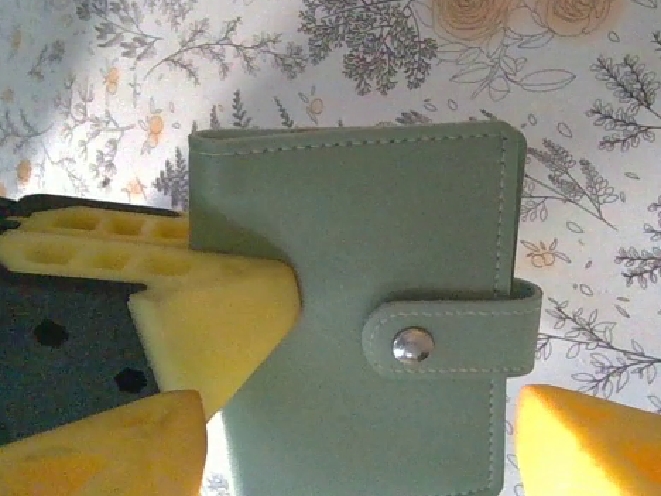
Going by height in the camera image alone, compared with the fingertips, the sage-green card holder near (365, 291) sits higher.
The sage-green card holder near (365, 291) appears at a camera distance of 132 mm.
